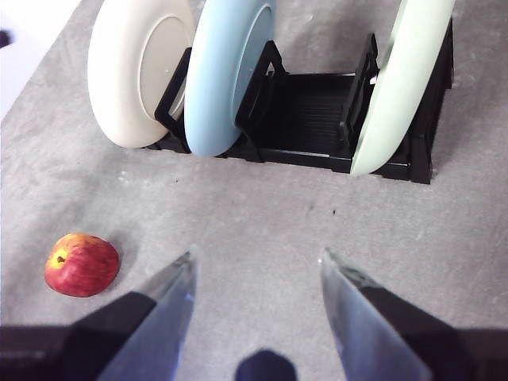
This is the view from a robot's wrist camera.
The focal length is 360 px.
### In a vertically flipped version of this photo, is the apple on the left or right?
left

### Which side of the image centre has room free of the apple, right or left?
right

